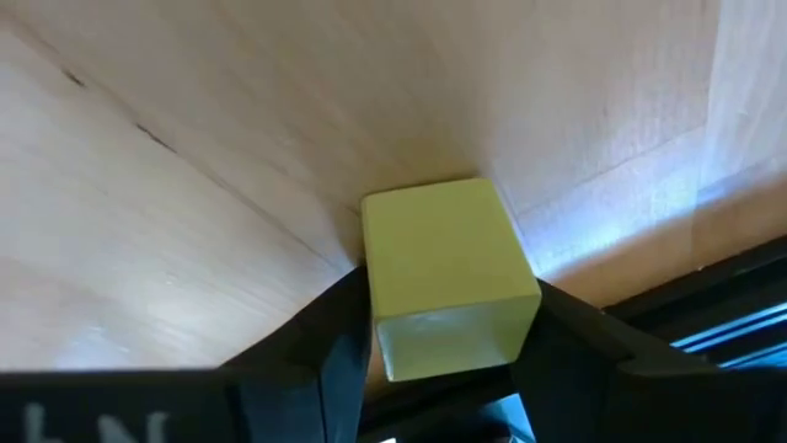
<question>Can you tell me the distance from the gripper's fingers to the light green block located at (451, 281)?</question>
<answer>Around 3.6 cm, I'd say.</answer>
